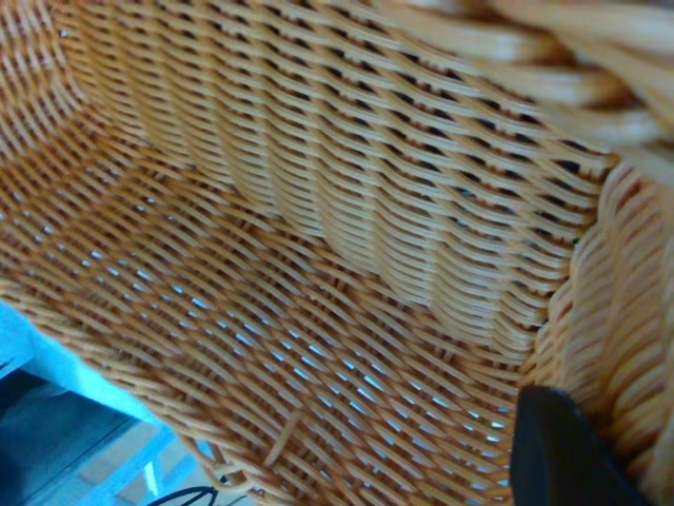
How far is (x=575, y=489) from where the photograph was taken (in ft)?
0.29

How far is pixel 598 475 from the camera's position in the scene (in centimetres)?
9.2

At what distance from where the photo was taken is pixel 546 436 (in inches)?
4.05

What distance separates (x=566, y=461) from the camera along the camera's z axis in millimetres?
96

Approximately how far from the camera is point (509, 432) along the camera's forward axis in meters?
0.25

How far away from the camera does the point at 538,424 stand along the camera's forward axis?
0.353 ft
